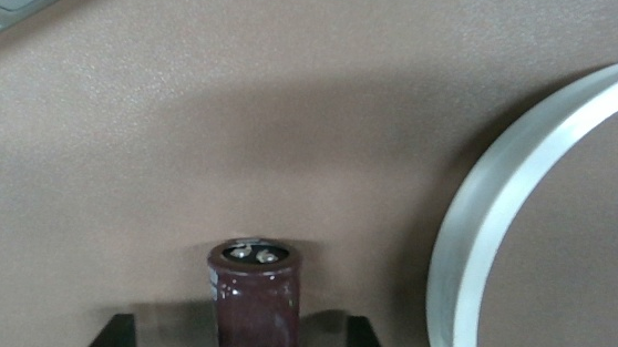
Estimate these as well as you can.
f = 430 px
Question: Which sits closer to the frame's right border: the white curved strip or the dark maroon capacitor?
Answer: The white curved strip

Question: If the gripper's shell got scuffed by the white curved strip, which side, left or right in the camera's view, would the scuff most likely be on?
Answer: Right

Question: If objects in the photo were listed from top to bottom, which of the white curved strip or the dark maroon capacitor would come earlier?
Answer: The white curved strip

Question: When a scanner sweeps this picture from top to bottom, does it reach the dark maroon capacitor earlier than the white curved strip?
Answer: No

